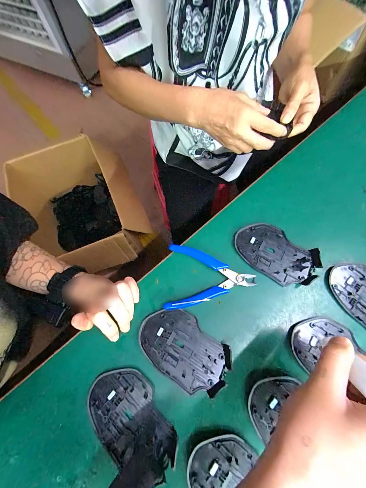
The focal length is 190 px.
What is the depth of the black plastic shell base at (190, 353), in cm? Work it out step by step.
Edge pixels: (146, 317), (225, 386)
True size ≈ 13.1 cm
Size in pixels = √((225 − 146)² + (386 − 317)²) = 105 px
Distance = focal length × true size ÷ size in pixels = 190 × 13.1 ÷ 105 = 23.7 cm
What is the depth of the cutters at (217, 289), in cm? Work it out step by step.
Edge pixels: (162, 308), (255, 275)
True size ≈ 13.8 cm
Size in pixels = √((255 − 162)² + (308 − 275)²) = 99 px
Distance = focal length × true size ÷ size in pixels = 190 × 13.8 ÷ 99 = 26.5 cm
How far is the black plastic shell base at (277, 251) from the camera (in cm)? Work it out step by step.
Edge pixels: (234, 234), (317, 277)
True size ≈ 13.6 cm
Size in pixels = √((317 − 234)² + (277 − 234)²) = 93 px
Distance = focal length × true size ÷ size in pixels = 190 × 13.6 ÷ 93 = 27.8 cm
